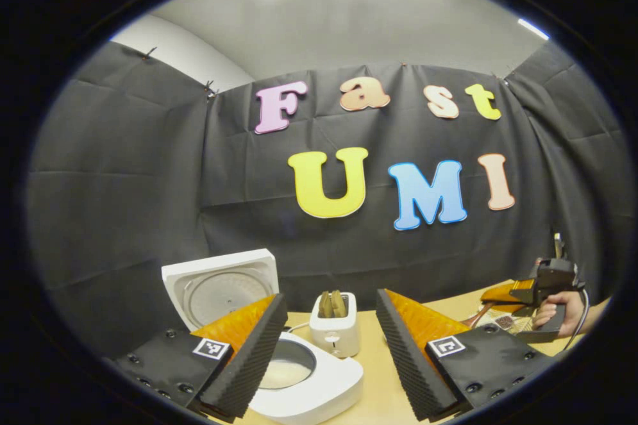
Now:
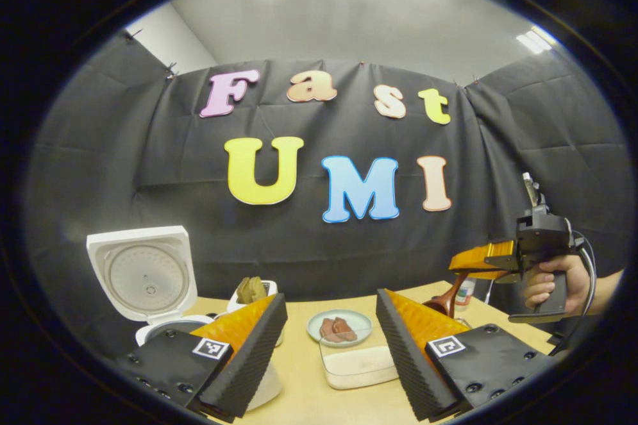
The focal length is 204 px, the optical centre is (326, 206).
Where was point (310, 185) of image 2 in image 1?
[379, 194]
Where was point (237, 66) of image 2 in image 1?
[281, 79]
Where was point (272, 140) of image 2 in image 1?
[336, 152]
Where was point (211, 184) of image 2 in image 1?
[279, 200]
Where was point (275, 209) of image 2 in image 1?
[347, 221]
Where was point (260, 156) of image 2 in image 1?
[326, 169]
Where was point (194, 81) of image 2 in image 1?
[239, 97]
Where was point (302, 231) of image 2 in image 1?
[375, 240]
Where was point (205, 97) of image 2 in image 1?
[256, 113]
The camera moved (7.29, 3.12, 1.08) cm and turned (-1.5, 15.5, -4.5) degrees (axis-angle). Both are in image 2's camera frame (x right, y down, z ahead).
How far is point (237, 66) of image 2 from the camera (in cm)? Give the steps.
In image 1: (281, 79)
Lens distortion: too large to triangulate
Estimated depth ~ 85.0 cm
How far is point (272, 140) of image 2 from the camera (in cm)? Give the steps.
In image 1: (336, 152)
Lens distortion: too large to triangulate
Estimated depth ~ 87.0 cm
